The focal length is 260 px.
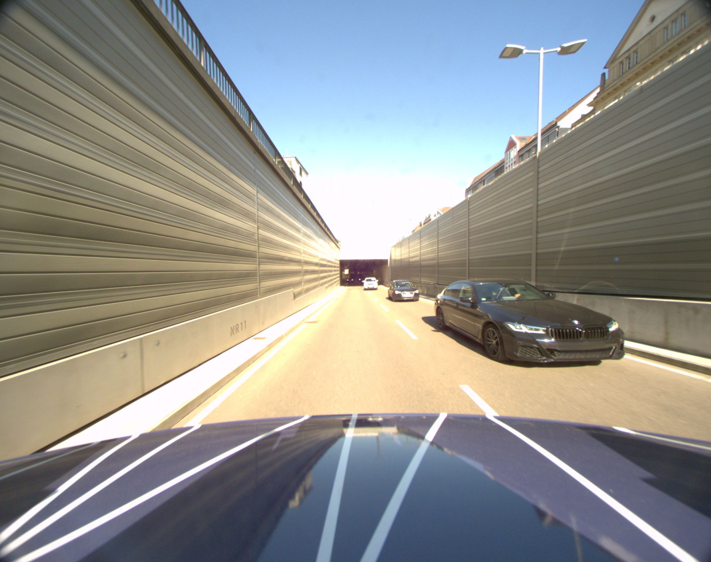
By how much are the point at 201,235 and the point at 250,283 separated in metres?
2.29

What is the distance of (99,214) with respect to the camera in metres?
2.83

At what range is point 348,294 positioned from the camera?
28301 millimetres

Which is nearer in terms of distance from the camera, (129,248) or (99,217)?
(99,217)

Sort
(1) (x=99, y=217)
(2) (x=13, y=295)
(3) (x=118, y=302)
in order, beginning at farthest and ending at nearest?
(3) (x=118, y=302) → (1) (x=99, y=217) → (2) (x=13, y=295)

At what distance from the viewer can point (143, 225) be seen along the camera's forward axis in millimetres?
3438

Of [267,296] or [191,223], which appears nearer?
[191,223]

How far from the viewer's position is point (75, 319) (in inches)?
101

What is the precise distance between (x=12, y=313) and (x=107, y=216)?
1.29 meters

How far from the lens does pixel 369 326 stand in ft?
30.7

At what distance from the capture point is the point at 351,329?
8992mm

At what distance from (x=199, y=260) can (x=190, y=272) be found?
34 centimetres

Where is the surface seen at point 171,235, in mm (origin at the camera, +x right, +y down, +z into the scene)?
(-2766, -681, 3936)

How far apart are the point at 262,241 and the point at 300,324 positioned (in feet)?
11.0

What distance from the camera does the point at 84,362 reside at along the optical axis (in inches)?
104

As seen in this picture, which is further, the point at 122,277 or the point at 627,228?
the point at 627,228

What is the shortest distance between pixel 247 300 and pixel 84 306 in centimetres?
396

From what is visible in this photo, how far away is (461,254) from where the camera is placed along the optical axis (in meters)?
14.0

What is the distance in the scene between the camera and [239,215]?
626cm

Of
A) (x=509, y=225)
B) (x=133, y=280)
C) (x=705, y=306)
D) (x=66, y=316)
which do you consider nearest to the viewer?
(x=66, y=316)

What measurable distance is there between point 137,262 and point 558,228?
9296 millimetres

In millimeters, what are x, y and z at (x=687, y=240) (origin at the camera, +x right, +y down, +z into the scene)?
(5573, -682, 4408)

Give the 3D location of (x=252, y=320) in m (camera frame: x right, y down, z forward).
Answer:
(-2.67, 1.03, 6.76)
